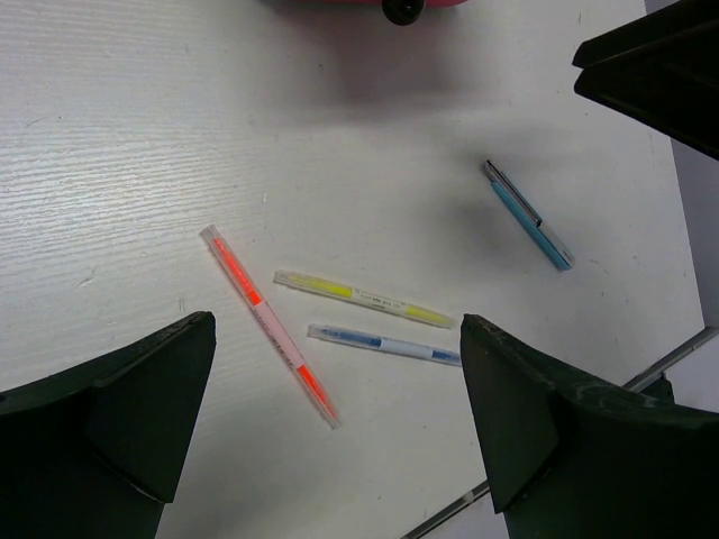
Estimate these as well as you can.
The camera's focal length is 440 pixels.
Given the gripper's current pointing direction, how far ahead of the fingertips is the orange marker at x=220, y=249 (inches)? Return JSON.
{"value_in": 3.7}
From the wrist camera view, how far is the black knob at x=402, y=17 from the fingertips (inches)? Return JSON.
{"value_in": 10.0}
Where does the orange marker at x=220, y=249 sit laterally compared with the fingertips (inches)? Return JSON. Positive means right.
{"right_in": -2.8}
